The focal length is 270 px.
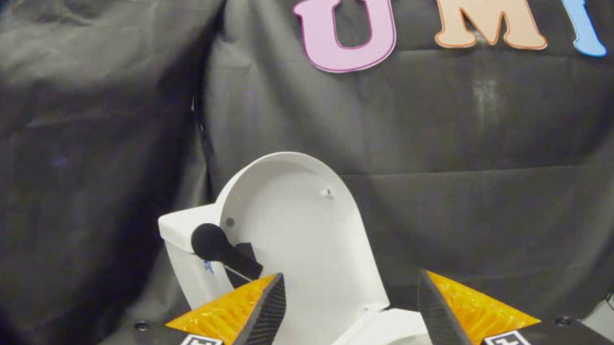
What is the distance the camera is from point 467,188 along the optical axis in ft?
1.985

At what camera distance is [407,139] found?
65.3 centimetres

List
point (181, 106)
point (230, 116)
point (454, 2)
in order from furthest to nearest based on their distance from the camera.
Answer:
point (230, 116)
point (181, 106)
point (454, 2)

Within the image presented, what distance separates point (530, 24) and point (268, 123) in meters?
0.837

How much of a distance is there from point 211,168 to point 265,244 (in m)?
0.485

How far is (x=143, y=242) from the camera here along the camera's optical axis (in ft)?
1.874

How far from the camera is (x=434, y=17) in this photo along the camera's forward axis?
54.7 centimetres

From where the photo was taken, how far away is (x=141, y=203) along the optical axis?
58.2 centimetres

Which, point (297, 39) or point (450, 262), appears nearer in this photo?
point (450, 262)

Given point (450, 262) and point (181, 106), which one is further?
point (181, 106)

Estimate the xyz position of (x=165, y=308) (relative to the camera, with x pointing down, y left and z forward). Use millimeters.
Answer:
(360, 356, 504)

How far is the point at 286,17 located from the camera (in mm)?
722

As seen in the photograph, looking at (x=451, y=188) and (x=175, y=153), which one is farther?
(x=175, y=153)

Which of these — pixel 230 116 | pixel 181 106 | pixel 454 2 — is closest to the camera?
pixel 454 2

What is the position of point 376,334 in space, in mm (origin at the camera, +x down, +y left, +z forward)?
(344, -113, 405)

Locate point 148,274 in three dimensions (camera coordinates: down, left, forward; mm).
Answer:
(284, 413, 551)

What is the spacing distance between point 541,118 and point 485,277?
0.538 metres

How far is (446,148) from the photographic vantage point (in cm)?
61.9

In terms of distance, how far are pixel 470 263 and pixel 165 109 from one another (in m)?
0.956

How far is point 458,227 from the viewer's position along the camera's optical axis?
2.024 ft

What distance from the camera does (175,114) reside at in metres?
0.691

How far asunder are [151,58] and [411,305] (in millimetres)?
1067

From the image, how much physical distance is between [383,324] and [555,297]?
0.610 metres
